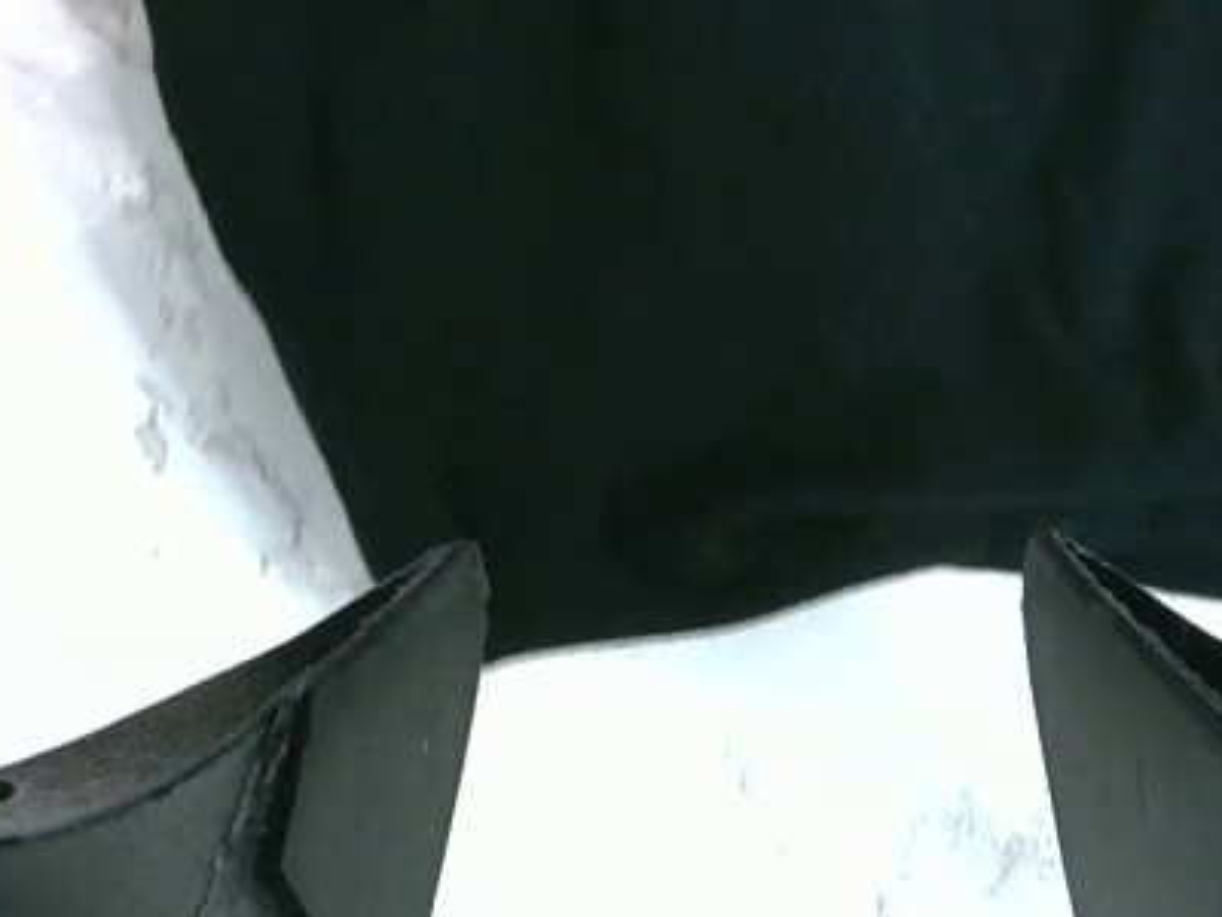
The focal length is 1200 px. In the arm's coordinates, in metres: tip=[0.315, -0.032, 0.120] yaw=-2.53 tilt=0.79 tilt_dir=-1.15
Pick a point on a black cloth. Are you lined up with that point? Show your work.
Black cloth: at (789, 142)
Going straight down, the gripper lands at: (660, 460)
Offset right in the image ≈ 0.028 m
Offset up in the image ≈ 0.066 m
Image right, in the arm's axes = (cos(yaw), sin(yaw)) = (cos(-2.53), sin(-2.53)) = (-0.819, -0.574)
Image up, in the arm's axes = (-sin(yaw), cos(yaw)) = (0.574, -0.819)
Move = offset right × image right + offset up × image up = 0.028 × (-0.819, -0.574) + 0.066 × (0.574, -0.819) = (0.015, -0.070) m
Target = tip + move = (0.315, -0.032) + (0.015, -0.070) = (0.330, -0.102) m
Distance to move = √(0.015² + (-0.070)²) = 0.072 m
Lined up (within 0.02 m)? 0.072 ≥ 0.02, so no
